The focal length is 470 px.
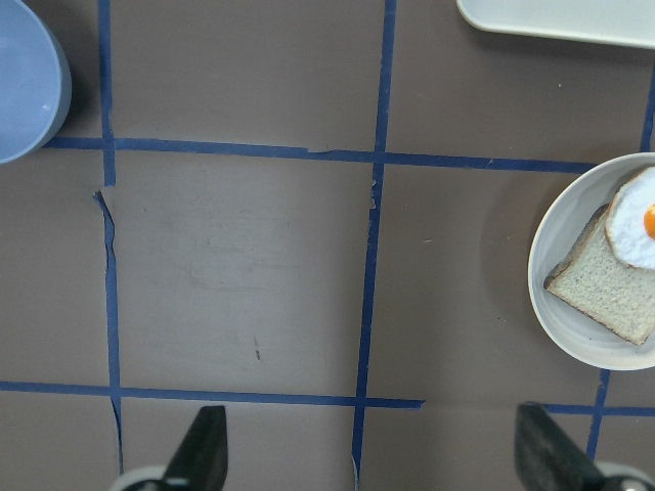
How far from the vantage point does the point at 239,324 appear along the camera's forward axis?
17.85 inches

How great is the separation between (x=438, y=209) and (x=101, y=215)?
30.7 centimetres

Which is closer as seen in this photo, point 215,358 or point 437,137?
point 437,137

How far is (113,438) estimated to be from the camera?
47.3cm

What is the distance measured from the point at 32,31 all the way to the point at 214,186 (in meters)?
0.19

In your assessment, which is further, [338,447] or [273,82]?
[338,447]

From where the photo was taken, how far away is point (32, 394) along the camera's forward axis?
1.517 ft

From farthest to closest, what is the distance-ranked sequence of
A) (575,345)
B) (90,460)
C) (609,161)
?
(90,460), (575,345), (609,161)

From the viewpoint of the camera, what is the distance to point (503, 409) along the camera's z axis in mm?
477

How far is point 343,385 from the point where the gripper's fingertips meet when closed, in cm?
31.7

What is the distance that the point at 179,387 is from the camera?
464 mm

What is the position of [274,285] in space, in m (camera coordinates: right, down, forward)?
(-0.052, 0.036, 0.447)

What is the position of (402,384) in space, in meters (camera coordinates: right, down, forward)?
(0.072, 0.135, 0.469)

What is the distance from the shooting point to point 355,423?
1.561ft

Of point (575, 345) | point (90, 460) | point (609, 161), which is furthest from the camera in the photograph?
point (90, 460)

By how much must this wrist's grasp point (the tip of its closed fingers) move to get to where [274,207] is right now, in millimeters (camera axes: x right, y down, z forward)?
(-63, -94, 272)

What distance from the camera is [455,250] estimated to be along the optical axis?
445 millimetres

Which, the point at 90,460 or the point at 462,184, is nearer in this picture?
the point at 462,184

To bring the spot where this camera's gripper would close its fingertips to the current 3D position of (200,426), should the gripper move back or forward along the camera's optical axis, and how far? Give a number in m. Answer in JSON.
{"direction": "back", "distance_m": 0.029}

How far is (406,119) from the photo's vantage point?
0.42 metres

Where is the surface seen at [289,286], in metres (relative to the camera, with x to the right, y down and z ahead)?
(-0.039, 0.037, 0.447)

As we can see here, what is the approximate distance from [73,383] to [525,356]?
44.3cm

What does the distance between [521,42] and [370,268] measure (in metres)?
0.24

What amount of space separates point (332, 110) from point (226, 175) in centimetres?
11.0

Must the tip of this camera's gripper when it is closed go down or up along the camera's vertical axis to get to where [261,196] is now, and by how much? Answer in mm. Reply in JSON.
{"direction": "up", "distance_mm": 103}

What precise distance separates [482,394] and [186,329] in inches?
11.70

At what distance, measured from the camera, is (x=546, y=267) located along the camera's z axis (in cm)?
43.9
